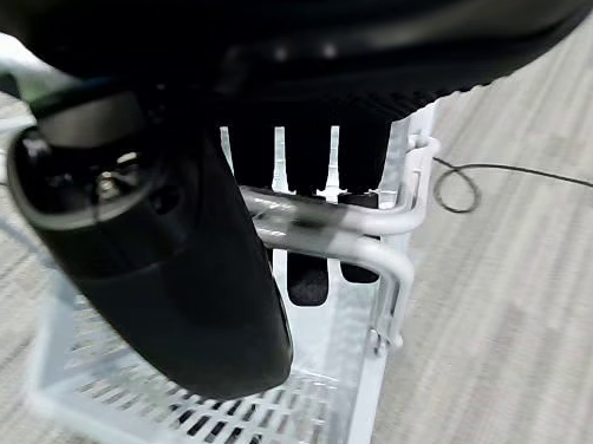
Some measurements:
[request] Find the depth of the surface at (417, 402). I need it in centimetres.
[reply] 62.7 centimetres
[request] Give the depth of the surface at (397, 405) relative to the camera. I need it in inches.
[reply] 24.5 inches
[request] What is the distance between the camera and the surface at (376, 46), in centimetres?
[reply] 5.2 centimetres
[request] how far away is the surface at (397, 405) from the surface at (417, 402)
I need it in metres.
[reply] 0.037 metres
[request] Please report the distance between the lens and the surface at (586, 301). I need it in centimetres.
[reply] 75.6 centimetres
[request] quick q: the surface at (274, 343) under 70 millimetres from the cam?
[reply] no
